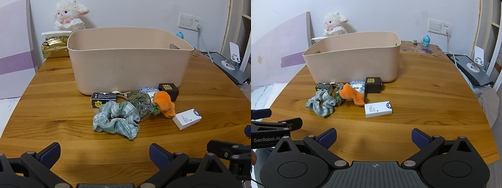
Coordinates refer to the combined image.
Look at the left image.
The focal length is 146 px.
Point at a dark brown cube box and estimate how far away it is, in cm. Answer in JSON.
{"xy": [168, 88], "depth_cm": 30.5}
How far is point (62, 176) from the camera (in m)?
0.204
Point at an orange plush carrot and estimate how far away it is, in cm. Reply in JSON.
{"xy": [164, 103], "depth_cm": 23.4}
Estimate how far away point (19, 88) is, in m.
0.724
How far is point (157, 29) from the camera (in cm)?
40.4
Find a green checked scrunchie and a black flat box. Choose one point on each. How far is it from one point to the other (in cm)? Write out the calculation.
Green checked scrunchie: at (117, 120), depth ≈ 23.0 cm
Black flat box: at (103, 99), depth ≈ 29.6 cm
Difference in the image plane ≈ 4.3 cm
Depth difference = 29.6 - 23.0 = 6.6 cm
Straight-line distance = √(difference in the image plane² + depth difference²) = √(4.3² + 6.6²) = 7.9 cm
